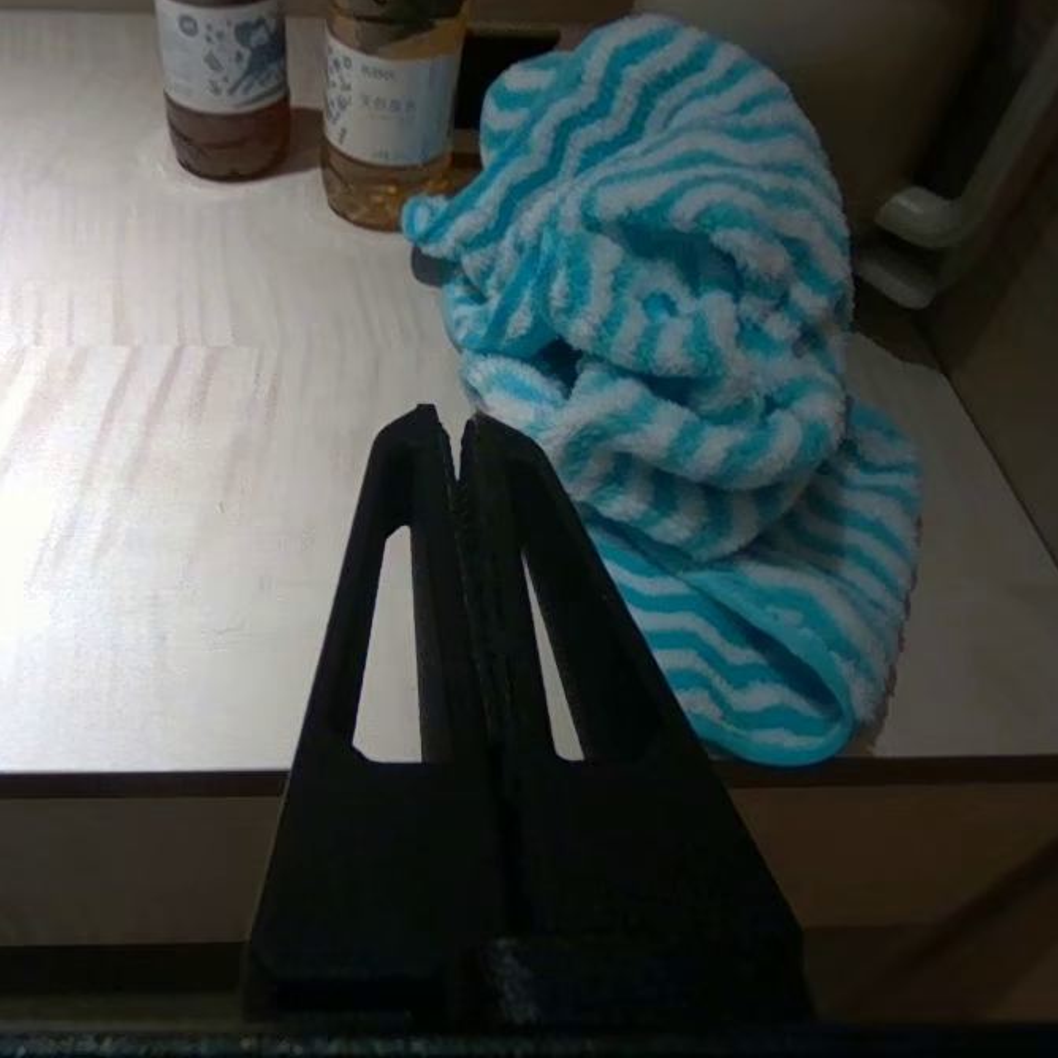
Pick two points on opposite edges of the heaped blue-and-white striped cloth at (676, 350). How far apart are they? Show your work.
Actual size: about 27.9 cm
Opposite edges: (559, 54), (835, 752)
Size in pixels = sqrt((835 - 559)^2 + (752 - 54)^2) = 751 px
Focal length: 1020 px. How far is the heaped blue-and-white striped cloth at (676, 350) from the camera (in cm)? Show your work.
Depth = focal length * actual size / size in pixels = 1020 * 27.9 / 751 = 37.9 cm
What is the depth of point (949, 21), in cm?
38.0
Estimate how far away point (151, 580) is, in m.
0.370
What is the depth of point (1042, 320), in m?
0.399
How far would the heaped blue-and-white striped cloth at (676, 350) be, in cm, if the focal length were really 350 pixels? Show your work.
Depth = focal length * actual size / size in pixels = 350 * 27.9 / 751 = 13.0 cm
